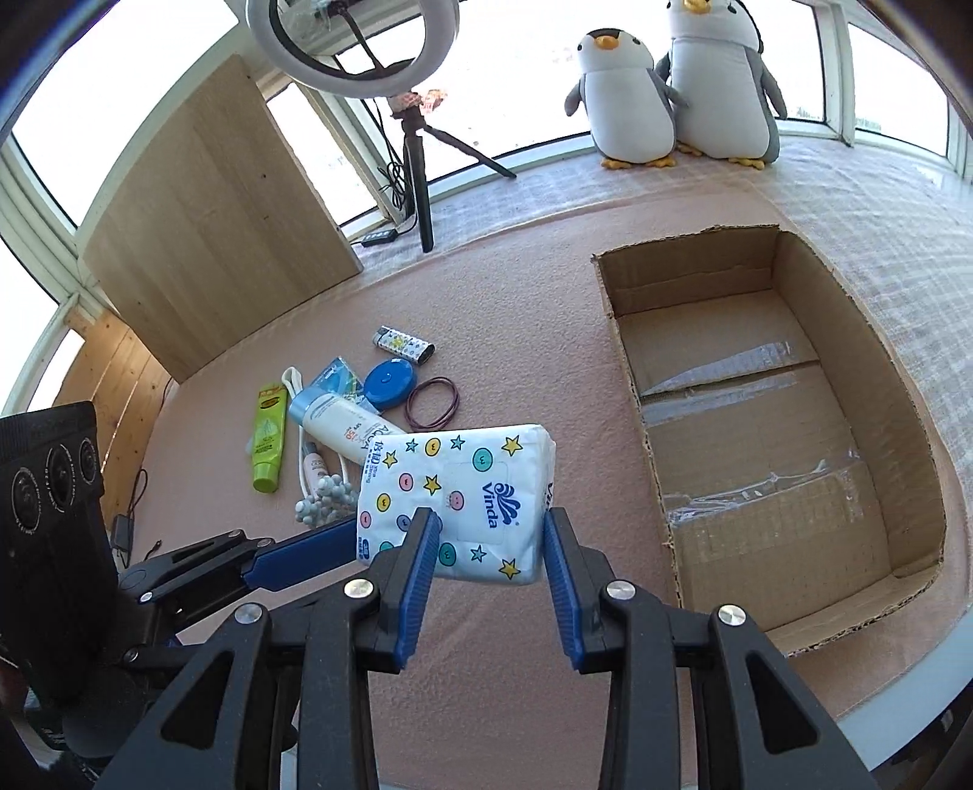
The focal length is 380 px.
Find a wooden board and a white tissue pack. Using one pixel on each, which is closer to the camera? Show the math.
Wooden board: at (214, 237), depth: about 41.1 cm
White tissue pack: at (488, 481), depth: about 12.2 cm
Comparison: 12.2 < 41.1
Closer to the camera: white tissue pack
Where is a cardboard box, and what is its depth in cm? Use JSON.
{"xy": [789, 454], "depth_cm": 18.0}
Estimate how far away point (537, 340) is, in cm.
30.1
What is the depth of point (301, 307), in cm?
51.5
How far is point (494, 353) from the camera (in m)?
0.31
